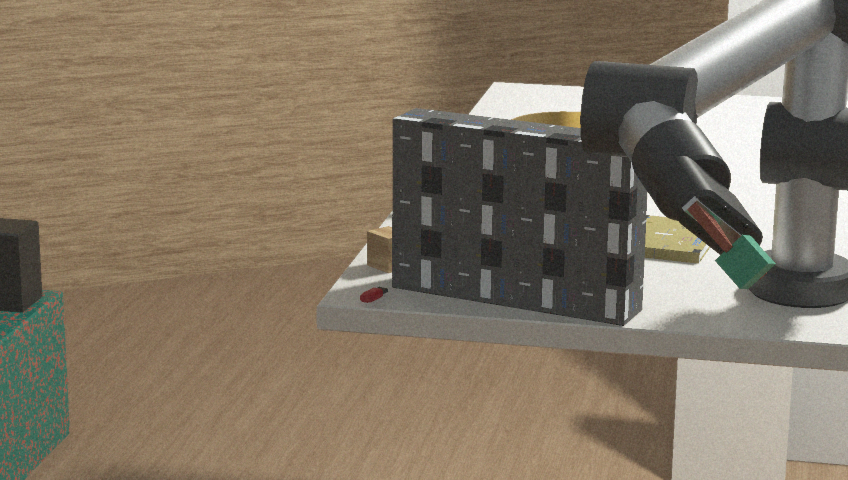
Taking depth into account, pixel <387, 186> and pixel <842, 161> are 3.09 m apart.
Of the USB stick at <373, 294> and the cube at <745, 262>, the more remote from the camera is the USB stick.
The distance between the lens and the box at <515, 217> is 2.09 m.
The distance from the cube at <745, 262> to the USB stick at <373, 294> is 0.57 m.
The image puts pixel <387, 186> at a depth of 5.13 m.
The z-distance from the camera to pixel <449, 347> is 4.49 m.
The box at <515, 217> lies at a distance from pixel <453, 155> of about 0.10 m.
